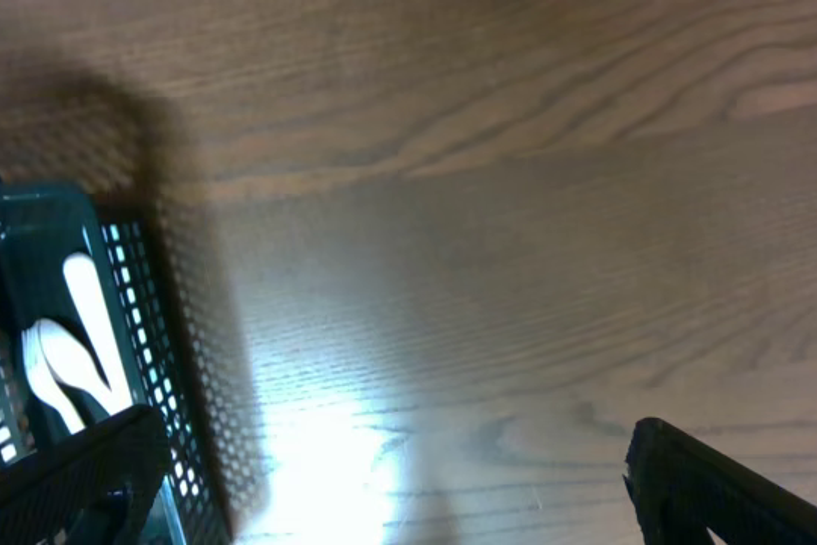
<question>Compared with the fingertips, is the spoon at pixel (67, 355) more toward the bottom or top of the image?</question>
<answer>top</answer>
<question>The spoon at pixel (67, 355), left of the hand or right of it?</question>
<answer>left</answer>
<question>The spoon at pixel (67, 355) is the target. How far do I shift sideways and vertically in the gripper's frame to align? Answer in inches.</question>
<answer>left by 8.7, down by 4.6</answer>
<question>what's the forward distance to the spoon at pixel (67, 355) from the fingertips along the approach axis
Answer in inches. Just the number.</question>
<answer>7.9</answer>
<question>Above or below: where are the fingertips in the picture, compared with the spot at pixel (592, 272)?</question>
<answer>below</answer>
